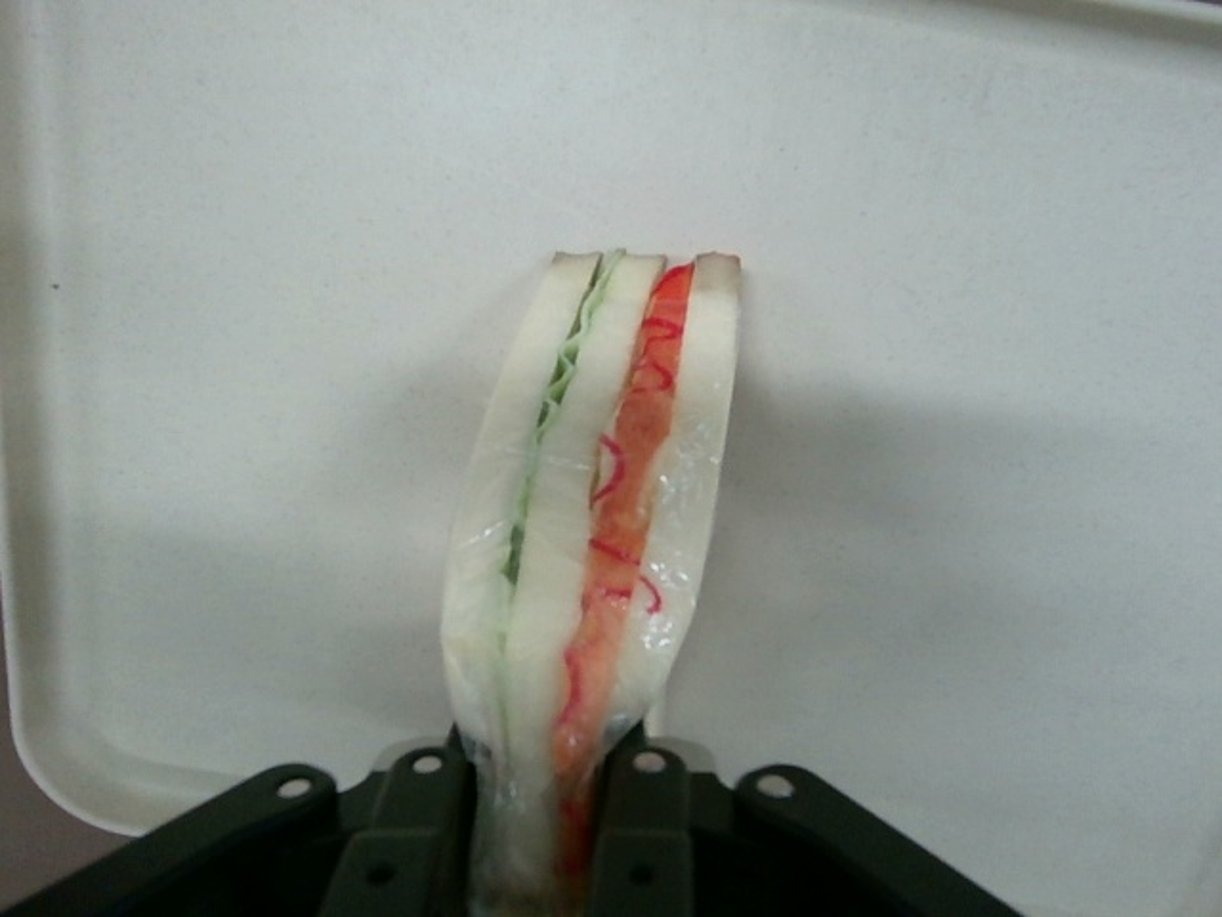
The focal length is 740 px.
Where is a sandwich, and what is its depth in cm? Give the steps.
Pixel: (594, 554)
Edge pixels: (450, 550), (694, 603)
Span in the image = sqrt((694 - 450)**2 + (603 - 550)**2) = 250 px
Physical span ~ 4.5 cm
Distance = focal length * physical span / span in the image = 740 * 4.5 / 250 = 13.3 cm
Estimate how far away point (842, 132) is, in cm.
17.4
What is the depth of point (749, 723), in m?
0.220
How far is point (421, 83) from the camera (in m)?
0.174
